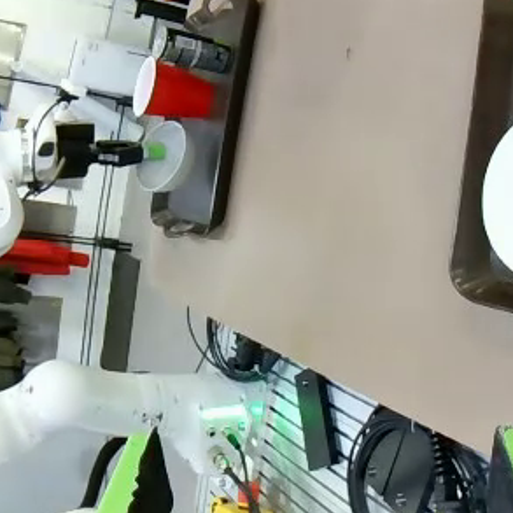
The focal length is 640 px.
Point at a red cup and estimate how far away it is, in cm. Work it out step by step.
Position in the image: (170, 91)
Endpoints: (171, 118), (177, 67)
Apparent size = √((177 − 171)² + (118 − 67)²) = 51 px
Real size ≈ 8.1 cm
Distance from the camera = focal length × real size / apparent size = 640 × 8.1 / 51 = 101.6 cm
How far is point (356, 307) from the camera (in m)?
0.636
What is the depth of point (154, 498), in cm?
13.1
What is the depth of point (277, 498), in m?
0.994
